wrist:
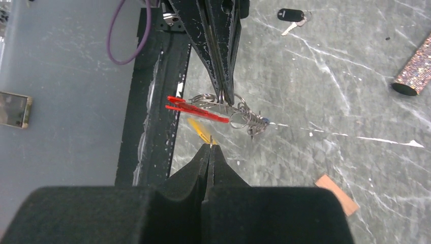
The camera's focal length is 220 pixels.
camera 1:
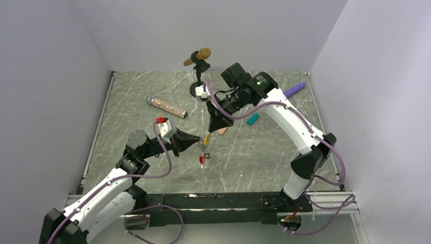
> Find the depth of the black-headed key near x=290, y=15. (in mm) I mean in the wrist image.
415mm
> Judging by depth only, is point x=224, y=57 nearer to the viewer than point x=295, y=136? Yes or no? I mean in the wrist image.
Yes
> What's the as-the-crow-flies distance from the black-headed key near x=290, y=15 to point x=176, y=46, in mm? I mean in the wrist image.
234mm
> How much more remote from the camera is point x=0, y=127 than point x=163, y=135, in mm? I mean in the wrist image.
92mm
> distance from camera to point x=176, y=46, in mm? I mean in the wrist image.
461mm
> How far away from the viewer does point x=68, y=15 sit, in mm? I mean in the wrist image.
521mm
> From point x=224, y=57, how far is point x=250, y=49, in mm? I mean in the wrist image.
283mm
